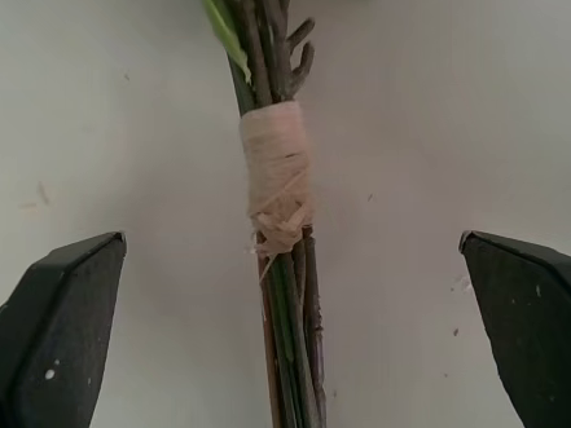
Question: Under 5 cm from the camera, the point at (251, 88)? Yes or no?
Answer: No

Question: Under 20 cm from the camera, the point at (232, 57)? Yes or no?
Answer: Yes

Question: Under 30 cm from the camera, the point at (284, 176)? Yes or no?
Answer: Yes

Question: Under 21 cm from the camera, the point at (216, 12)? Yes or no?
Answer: Yes

